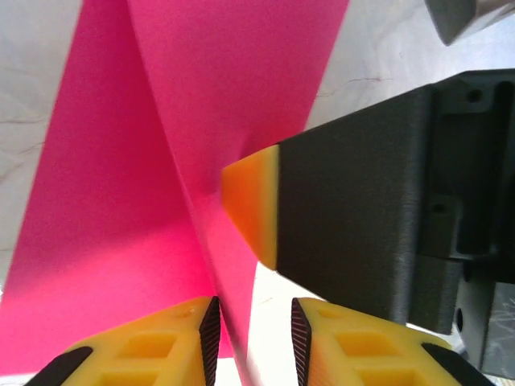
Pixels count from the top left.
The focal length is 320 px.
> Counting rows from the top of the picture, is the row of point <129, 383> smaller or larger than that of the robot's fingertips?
larger
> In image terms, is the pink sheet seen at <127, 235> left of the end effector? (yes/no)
yes
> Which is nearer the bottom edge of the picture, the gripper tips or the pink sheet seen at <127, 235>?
the gripper tips
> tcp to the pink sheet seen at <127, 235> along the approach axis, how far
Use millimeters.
24 mm
